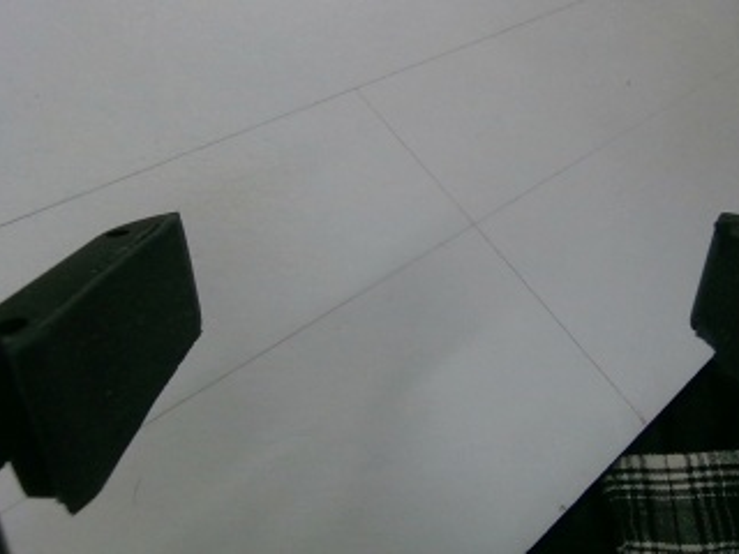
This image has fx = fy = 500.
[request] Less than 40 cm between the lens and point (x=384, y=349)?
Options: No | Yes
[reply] Yes
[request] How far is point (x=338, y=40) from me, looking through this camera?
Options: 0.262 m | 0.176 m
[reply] 0.262 m
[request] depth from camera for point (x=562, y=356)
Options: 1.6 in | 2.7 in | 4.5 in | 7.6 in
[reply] 7.6 in
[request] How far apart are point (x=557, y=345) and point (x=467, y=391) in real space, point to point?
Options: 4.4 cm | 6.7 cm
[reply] 4.4 cm
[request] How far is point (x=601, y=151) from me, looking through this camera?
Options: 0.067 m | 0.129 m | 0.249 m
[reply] 0.249 m
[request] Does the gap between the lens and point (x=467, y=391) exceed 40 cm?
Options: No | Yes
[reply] No
